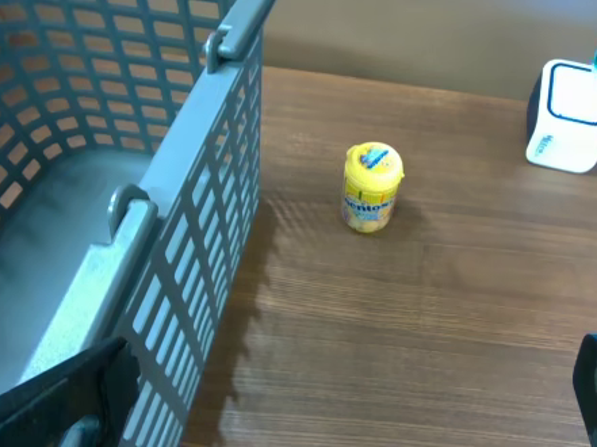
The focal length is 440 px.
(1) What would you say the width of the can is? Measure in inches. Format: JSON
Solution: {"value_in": 2.0}
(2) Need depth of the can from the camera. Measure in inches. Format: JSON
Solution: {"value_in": 16.6}
